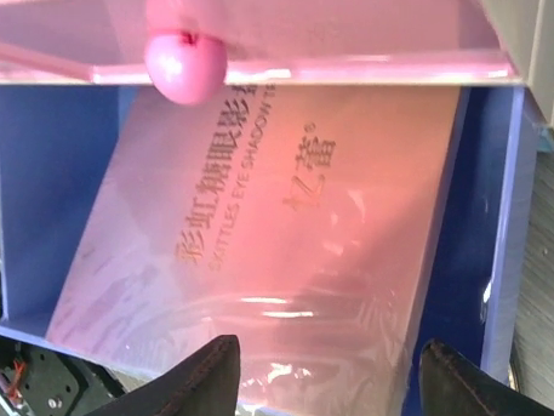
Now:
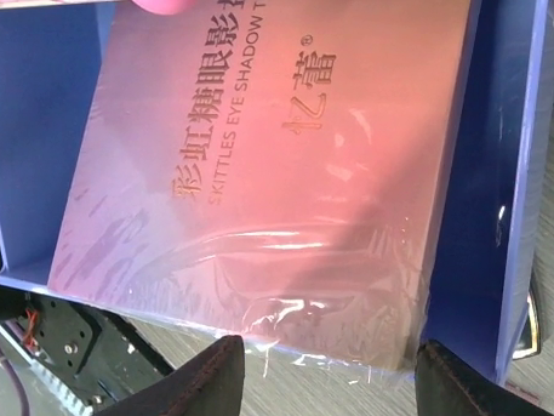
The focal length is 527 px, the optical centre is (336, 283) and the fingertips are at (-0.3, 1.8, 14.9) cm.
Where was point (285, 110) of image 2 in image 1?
[286, 188]
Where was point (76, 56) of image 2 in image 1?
[96, 128]
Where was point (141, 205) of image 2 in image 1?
[144, 266]
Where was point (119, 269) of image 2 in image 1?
[118, 326]
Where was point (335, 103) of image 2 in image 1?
[332, 184]
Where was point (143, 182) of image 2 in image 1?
[148, 245]
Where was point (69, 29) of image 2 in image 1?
[92, 105]
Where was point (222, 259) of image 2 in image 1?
[217, 321]
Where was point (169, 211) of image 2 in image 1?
[170, 274]
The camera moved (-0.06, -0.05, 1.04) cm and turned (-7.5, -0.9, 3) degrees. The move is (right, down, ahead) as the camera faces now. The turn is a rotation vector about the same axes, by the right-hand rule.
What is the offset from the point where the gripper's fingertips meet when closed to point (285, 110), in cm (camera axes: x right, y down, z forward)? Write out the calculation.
In image 1: (286, 188)
Lens distortion: small
Corrected for the turn = (286, 188) rotated by (7.5, 0.9, -3) degrees = (286, 118)
Parallax in y = 118 - 110 = 8 px, too small to triangulate
Depth by eye ≈ 17.3 cm
Right of the camera = (x - centre x) * depth / focal length = (285 - 336) * 17.3 / 527 = -1.7 cm
Down from the camera = (y - centre y) * depth / focal length = (110 - 283) * 17.3 / 527 = -5.7 cm
Offset = (right, down, depth) - fingertips = (-1.7, -5.7, 17.3) - (-0.3, 1.8, 14.9) = (-1.4, -7.5, 2.4) cm
Between the fingers? no
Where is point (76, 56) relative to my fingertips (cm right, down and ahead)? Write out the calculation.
In image 1: (96, 128)
Lens distortion: small
Corrected for the turn = (96, 128) rotated by (7.5, 0.9, -3) degrees = (85, 64)
Parallax in x = 85 - 76 = 9 px, too small to triangulate
Depth by eye ≈ 25.8 cm
Right of the camera ≈ -12.9 cm
Down from the camera ≈ -11.2 cm
Offset = (right, down, depth) - fingertips = (-12.9, -11.2, 25.8) - (-0.3, 1.8, 14.9) = (-12.6, -13.0, 10.9) cm
Between the fingers? no
